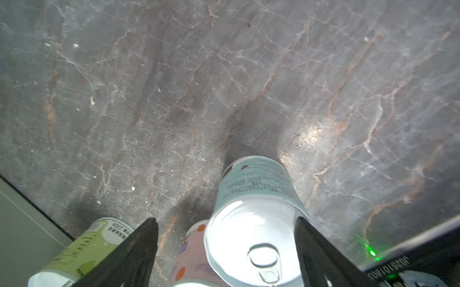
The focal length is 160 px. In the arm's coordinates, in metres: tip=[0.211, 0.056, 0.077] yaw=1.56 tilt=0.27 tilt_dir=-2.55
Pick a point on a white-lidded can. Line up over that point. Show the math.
White-lidded can: pixel (250, 242)
Where the gripper would land: (226, 217)
Offset right in the image ≈ 0.015 m
Offset up in the image ≈ -0.018 m
Image right, in the arm's axes = (cos(yaw), sin(yaw)) = (cos(1.56), sin(1.56)) = (0.011, 1.000)
Image up, in the arm's axes = (-sin(yaw), cos(yaw)) = (-1.000, 0.011)
Move = offset right · image right + offset up · image up = 0.015 · (0.011, 1.000) + (-0.018) · (-1.000, 0.011) = (0.018, 0.015) m
New position = tip + move = (0.211, 0.056) + (0.018, 0.015) = (0.229, 0.071) m
Distance to move = √(0.018² + 0.015²) = 0.023 m
Already lined up (within 0.02 m)? 0.023 ≥ 0.02, so no
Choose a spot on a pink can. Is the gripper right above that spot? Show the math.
Pink can: pixel (194, 273)
Where the gripper would land: (226, 217)
Offset right in the image ≈ -0.026 m
Offset up in the image ≈ -0.057 m
Image right, in the arm's axes = (cos(yaw), sin(yaw)) = (cos(1.56), sin(1.56)) = (0.011, 1.000)
Image up, in the arm's axes = (-sin(yaw), cos(yaw)) = (-1.000, 0.011)
Move = offset right · image right + offset up · image up = -0.026 · (0.011, 1.000) + (-0.057) · (-1.000, 0.011) = (0.057, -0.027) m
New position = tip + move = (0.211, 0.056) + (0.057, -0.027) = (0.268, 0.029) m
Distance to move = √(0.057² + (-0.027)²) = 0.063 m
Lined up (within 0.02 m)? 0.063 ≥ 0.02, so no
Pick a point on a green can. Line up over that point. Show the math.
Green can: pixel (109, 230)
Where the gripper would land: (226, 217)
Offset right in the image ≈ -0.139 m
Offset up in the image ≈ -0.069 m
Image right, in the arm's axes = (cos(yaw), sin(yaw)) = (cos(1.56), sin(1.56)) = (0.011, 1.000)
Image up, in the arm's axes = (-sin(yaw), cos(yaw)) = (-1.000, 0.011)
Move = offset right · image right + offset up · image up = -0.139 · (0.011, 1.000) + (-0.069) · (-1.000, 0.011) = (0.067, -0.140) m
New position = tip + move = (0.211, 0.056) + (0.067, -0.140) = (0.278, -0.084) m
Distance to move = √(0.067² + (-0.140)²) = 0.155 m
Already lined up (within 0.02 m)? 0.155 ≥ 0.02, so no
